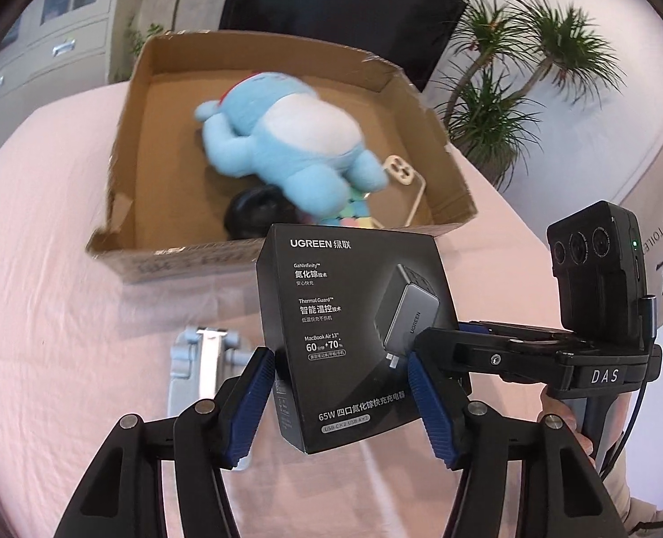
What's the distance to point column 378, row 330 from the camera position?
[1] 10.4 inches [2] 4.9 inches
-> 2
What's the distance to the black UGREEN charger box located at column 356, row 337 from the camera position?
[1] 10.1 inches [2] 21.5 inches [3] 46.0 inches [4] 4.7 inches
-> 4
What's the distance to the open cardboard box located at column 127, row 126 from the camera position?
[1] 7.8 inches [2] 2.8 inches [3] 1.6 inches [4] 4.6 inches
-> 1
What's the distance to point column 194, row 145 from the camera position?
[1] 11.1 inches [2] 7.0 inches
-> 1
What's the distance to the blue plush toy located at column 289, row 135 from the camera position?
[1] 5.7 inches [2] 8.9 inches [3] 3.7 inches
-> 2
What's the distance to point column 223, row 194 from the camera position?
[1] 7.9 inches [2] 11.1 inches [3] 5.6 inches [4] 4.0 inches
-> 2
